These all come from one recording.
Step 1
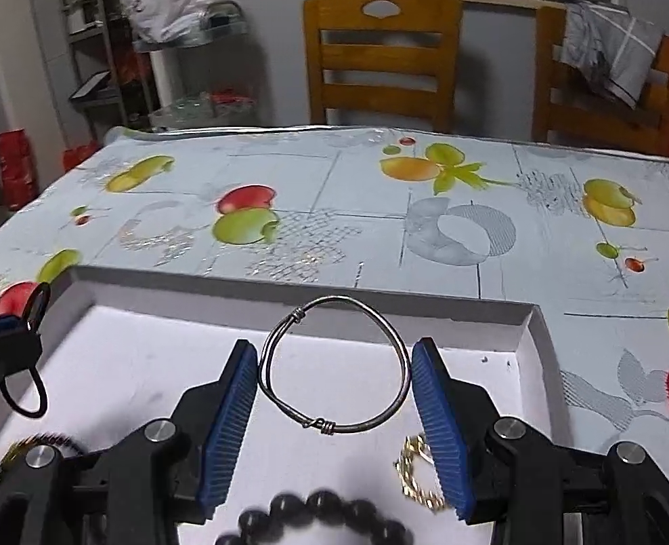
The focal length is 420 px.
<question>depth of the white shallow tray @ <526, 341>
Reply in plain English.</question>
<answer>I'd estimate 19.5 centimetres.</answer>
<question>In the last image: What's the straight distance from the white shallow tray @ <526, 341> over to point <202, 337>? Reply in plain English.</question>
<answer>Close to 18.1 centimetres.</answer>
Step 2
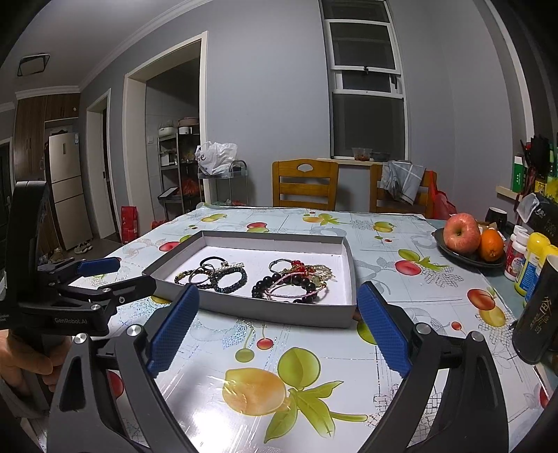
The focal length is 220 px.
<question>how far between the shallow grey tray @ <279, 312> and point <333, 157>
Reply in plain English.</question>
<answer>130.3 centimetres</answer>
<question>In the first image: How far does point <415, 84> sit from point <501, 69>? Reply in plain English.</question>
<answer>My estimate is 25.7 centimetres.</answer>
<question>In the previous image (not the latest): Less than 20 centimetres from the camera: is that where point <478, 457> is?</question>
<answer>yes</answer>
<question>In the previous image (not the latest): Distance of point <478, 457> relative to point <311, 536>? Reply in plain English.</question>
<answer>Just about 11.2 centimetres.</answer>
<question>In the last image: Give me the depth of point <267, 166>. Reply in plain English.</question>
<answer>Close to 143.5 centimetres.</answer>
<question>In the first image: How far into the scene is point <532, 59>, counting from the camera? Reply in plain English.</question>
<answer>Depth: 93.9 centimetres.</answer>
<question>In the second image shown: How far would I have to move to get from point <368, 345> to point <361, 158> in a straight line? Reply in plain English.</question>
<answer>Roughly 128.2 centimetres in a straight line.</answer>
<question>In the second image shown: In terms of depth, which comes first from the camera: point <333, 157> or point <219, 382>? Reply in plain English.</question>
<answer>The closer one is point <219, 382>.</answer>
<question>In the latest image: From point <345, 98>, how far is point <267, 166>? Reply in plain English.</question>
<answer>Estimated: 74.0 centimetres.</answer>
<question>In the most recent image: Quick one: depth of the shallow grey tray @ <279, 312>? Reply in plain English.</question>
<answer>About 22.4 centimetres.</answer>
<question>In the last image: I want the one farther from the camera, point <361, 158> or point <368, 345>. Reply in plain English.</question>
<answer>Point <361, 158> is deeper.</answer>
